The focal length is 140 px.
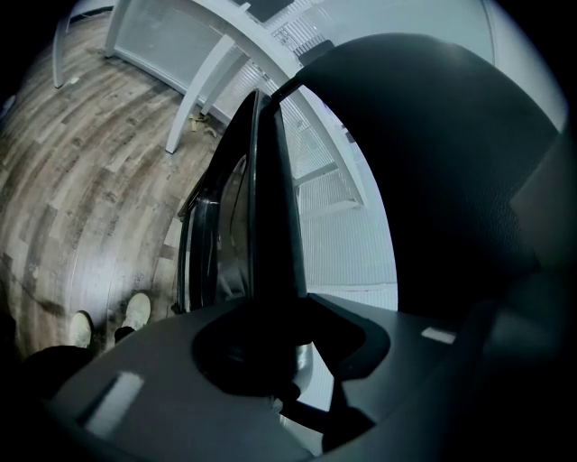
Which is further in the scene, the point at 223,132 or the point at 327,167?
the point at 327,167

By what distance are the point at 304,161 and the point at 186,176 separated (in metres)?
1.101

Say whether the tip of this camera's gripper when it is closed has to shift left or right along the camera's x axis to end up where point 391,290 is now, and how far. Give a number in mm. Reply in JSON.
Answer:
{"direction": "right", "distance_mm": 658}

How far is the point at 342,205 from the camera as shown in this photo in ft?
3.417

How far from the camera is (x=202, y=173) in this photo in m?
0.754

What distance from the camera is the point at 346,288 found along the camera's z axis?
34.77 inches

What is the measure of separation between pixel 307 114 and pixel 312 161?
942mm

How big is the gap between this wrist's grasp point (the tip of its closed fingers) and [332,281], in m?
0.983

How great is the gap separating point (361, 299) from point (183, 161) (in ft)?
4.731

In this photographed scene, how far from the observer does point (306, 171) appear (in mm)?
1437

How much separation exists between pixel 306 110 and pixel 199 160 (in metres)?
0.724

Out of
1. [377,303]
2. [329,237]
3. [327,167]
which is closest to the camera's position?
[377,303]

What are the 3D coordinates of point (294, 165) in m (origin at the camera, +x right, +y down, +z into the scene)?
(0.085, -0.705, 1.405)

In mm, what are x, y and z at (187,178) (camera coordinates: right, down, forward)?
(-584, -308, 676)

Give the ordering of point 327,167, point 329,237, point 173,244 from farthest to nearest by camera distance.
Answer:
point 327,167, point 329,237, point 173,244

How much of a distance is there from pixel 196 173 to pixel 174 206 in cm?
25.6

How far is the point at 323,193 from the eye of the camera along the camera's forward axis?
1.355m

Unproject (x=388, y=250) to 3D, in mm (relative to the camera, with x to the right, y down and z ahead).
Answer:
(689, 139, 795)

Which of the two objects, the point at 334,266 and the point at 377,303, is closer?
the point at 377,303

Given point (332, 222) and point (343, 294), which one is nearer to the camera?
point (343, 294)

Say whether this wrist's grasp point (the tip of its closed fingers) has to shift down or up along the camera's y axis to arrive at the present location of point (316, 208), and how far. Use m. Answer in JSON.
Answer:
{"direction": "up", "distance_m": 0.245}

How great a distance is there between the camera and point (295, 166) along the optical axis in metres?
1.410

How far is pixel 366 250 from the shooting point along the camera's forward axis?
2.921 ft

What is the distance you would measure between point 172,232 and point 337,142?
0.901m

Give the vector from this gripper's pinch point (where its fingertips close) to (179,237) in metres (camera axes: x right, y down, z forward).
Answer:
(-0.556, -0.013, 0.486)

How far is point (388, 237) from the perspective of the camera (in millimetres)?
820

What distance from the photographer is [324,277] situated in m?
1.018
